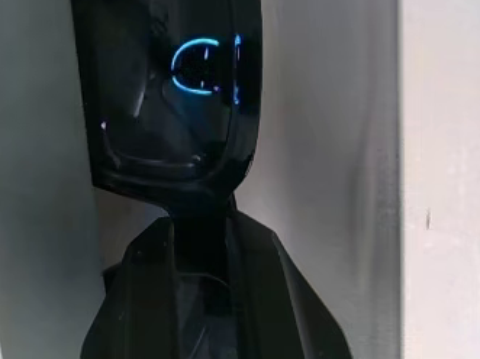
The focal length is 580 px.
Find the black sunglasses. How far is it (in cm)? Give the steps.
Position in the image: (170, 47)
Edges: (77, 51), (262, 29)
Apparent size = √((262 - 77)² + (51 - 29)²) = 186 px
True size ≈ 4.0 cm
Distance = focal length · true size / apparent size = 580 · 4.0 / 186 = 12.5 cm
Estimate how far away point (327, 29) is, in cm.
17.0
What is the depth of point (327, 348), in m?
0.090
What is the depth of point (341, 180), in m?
0.177
